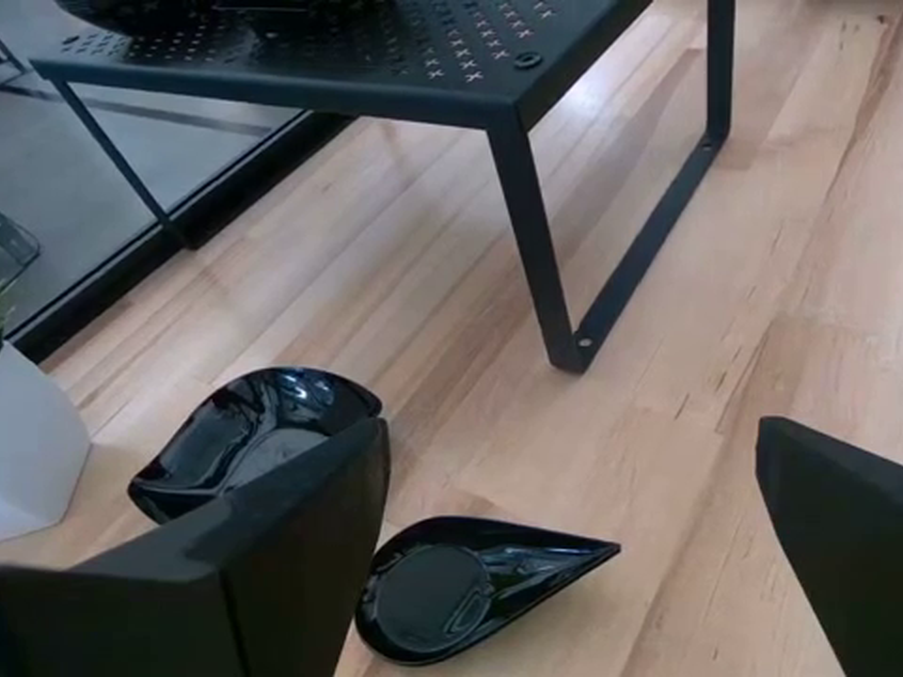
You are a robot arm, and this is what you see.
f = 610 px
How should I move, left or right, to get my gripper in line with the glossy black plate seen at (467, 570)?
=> Looks like left.
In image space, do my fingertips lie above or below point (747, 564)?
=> In the camera image, the fingertips are above point (747, 564).
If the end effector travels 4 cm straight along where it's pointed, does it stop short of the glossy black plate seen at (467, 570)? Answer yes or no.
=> Yes
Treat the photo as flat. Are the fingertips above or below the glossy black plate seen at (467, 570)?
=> In the photo, the fingertips are above the glossy black plate seen at (467, 570).
